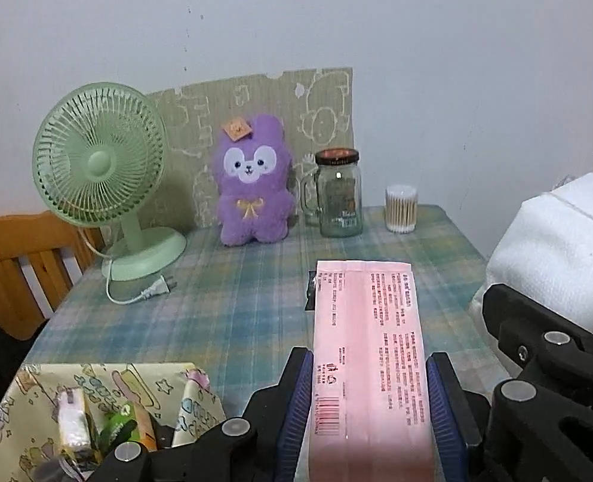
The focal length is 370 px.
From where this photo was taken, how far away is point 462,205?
72.3 centimeters.
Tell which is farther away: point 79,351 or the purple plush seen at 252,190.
The purple plush seen at 252,190.
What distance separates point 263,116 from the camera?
63.3 centimeters.
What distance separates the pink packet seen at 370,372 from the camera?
11.2 centimeters.
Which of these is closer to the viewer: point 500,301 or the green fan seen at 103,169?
Point 500,301.
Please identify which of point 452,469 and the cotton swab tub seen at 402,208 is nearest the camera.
Point 452,469.
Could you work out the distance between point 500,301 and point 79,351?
51.0 centimeters.
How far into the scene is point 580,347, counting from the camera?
7.0 centimeters.
